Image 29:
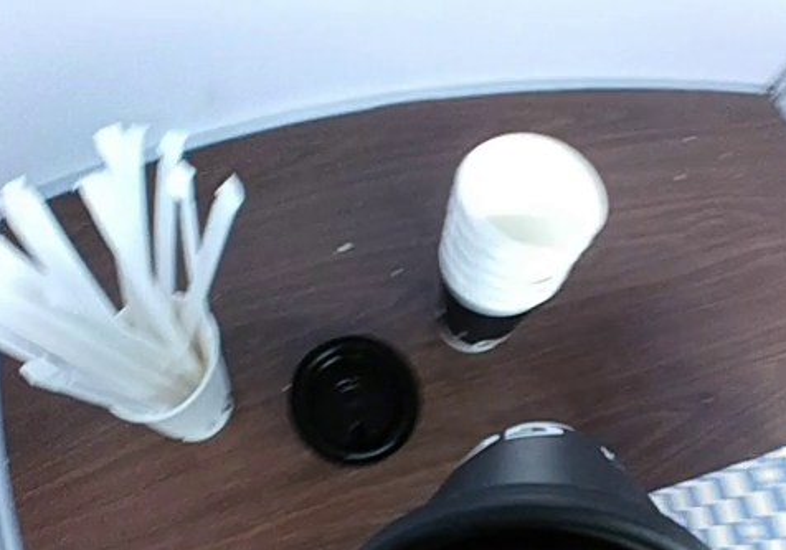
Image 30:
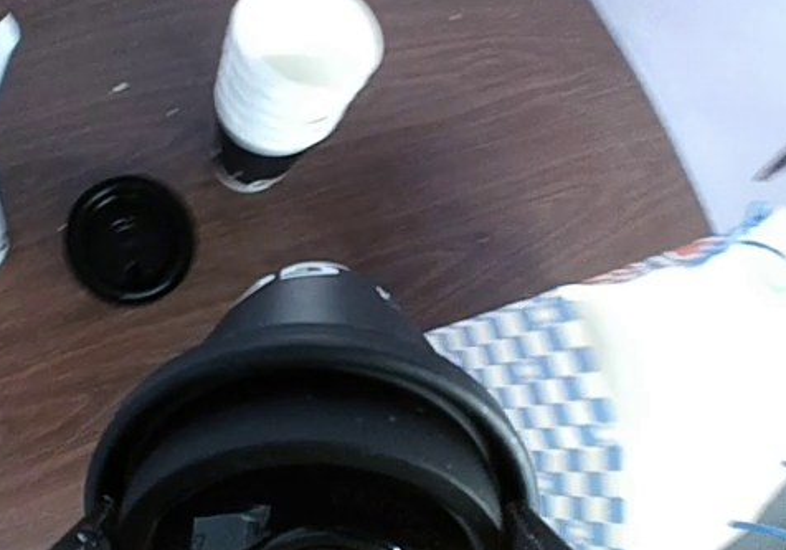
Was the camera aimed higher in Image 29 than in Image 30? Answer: Yes
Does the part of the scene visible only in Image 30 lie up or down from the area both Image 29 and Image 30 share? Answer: Down
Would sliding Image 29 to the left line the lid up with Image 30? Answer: Yes
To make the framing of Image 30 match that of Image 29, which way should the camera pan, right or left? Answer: Left
